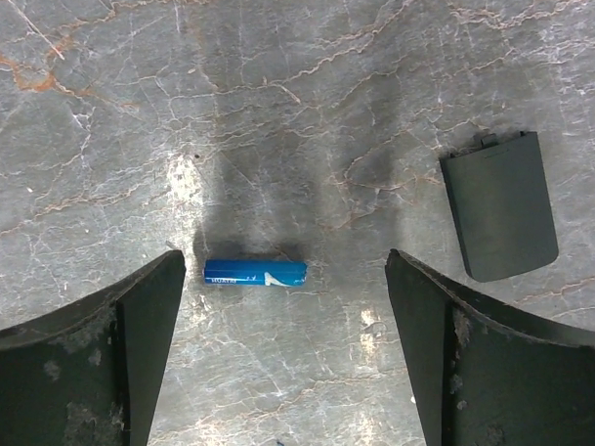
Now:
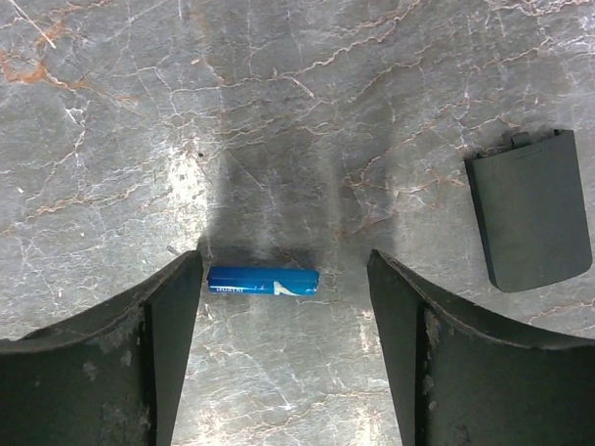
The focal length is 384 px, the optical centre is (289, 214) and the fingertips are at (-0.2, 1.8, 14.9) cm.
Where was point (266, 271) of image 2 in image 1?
[257, 264]
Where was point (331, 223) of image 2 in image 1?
[318, 219]
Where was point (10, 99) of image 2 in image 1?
[21, 106]
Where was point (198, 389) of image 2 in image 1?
[195, 377]
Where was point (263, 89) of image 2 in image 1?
[254, 96]
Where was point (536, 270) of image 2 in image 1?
[508, 261]
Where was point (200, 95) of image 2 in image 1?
[196, 101]
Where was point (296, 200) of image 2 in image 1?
[285, 197]
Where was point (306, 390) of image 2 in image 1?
[296, 377]
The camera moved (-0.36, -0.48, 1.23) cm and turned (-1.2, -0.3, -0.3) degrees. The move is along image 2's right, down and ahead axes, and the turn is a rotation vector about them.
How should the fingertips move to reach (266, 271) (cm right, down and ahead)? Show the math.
In image 1: (257, 264)
Lens distortion: small
With the camera's turn undone = (257, 264) rotated by (1.2, 0.3, 0.3) degrees = (259, 256)
Disparity in y = 256 − 271 = -15 px
Pixels from centre = 256 − 214 = 42 px
Depth = (focal length × move down − pixels from centre × move ahead) / disparity = (384 × (-0.48) − 42 × 1.23) / (-15) = (-184.32 − 51.66) / (-15) = -235.98 / (-15) = 15.7 cm
Right of the camera = (x − centre x) × depth / focal length = (266 − 289) × 15.7 / 384 = -0.9 cm
Down from the camera = (y − centre y) × depth / focal length = (271 − 214) × 15.7 / 384 = 2.3 cm
From the fingertips = (right, down, depth) − fingertips = (-0.9, 2.3, 15.7) − (-0.2, 1.8, 14.9) = (-0.7, 0.5, 0.8) cm
Between the fingers? yes
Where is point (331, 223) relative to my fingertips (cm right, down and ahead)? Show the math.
In image 1: (318, 219)
Lens distortion: small
With the camera's turn undone = (318, 219) rotated by (1.2, 0.3, 0.3) degrees = (320, 211)
Disparity in y = 211 − 223 = -12 px
Pixels from centre = 211 − 214 = -3 px
Depth = (focal length × move down − pixels from centre × move ahead) / disparity = (384 × (-0.48) − (-3) × 1.23) / (-12) = (-184.32 − (-3.69)) / (-12) = -180.63 / (-12) = 15.1 cm
Right of the camera = (x − centre x) × depth / focal length = (331 − 289) × 15.1 / 384 = 1.7 cm
Down from the camera = (y − centre y) × depth / focal length = (223 − 214) × 15.1 / 384 = 0.4 cm
From the fingertips = (right, down, depth) − fingertips = (1.7, 0.4, 15.1) − (-0.2, 1.8, 14.9) = (1.9, -1.4, 0.2) cm
Between the fingers? maybe
